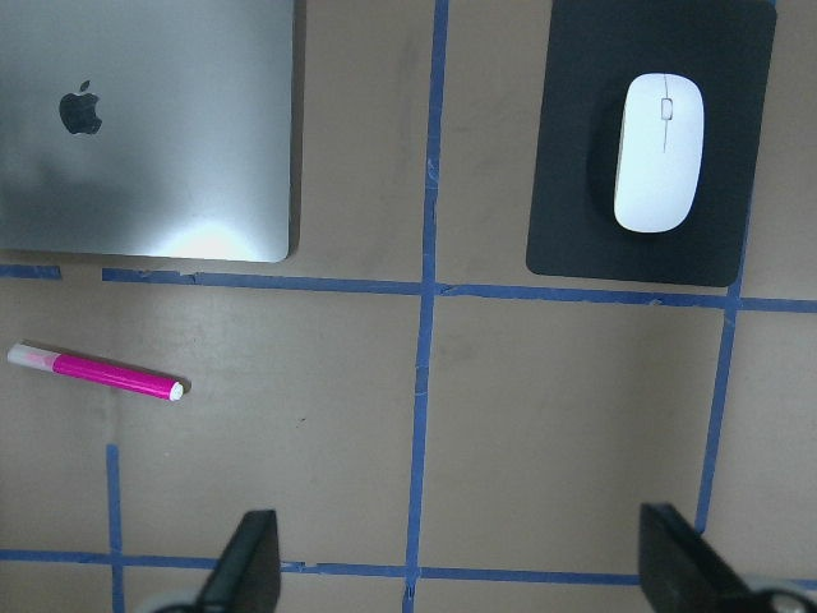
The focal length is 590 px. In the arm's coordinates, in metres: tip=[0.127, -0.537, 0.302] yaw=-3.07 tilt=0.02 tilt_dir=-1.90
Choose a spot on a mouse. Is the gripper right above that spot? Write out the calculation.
Mouse: at (661, 121)
Going straight down, the gripper lands at: (425, 342)
Error right in the image ≈ 0.169 m
Error up in the image ≈ 0.158 m
Image right, in the arm's axes = (cos(yaw), sin(yaw)) = (cos(-3.07), sin(-3.07)) = (-0.997, -0.072)
Image up, in the arm's axes = (-sin(yaw), cos(yaw)) = (0.072, -0.997)
Move = error right × image right + error up × image up = 0.169 × (-0.997, -0.072) + 0.158 × (0.072, -0.997) = (-0.157, -0.170) m
Target = tip + move = (0.127, -0.537) + (-0.157, -0.170) = (-0.030, -0.707) m
Length of the move = √((-0.157)² + (-0.170)²) = 0.231 m
Lined up (within 0.02 m)? 0.231 ≥ 0.02, so no
